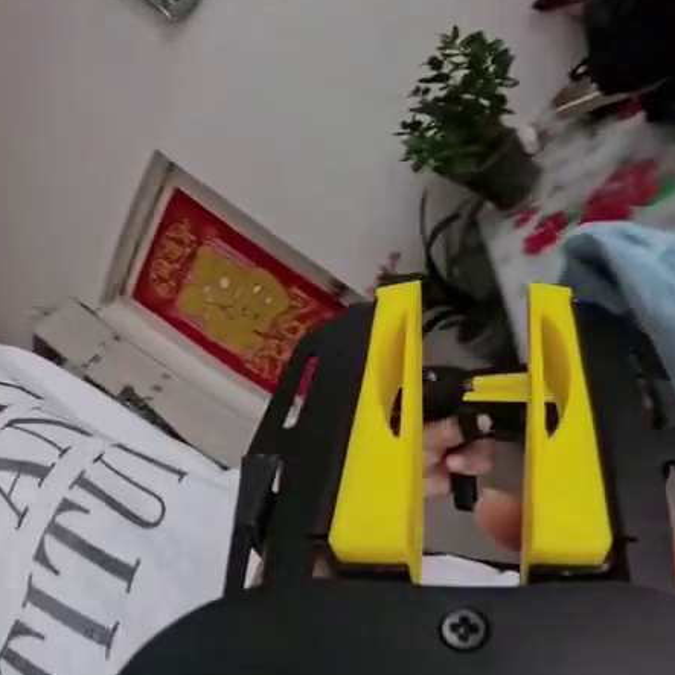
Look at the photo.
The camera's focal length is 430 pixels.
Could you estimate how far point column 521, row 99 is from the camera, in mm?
1076mm

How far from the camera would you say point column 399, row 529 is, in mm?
64mm

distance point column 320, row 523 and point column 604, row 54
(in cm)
72.6cm

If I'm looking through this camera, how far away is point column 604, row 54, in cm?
47.0cm

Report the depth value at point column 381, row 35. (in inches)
41.0in

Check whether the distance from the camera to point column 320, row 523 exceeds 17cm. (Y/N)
N

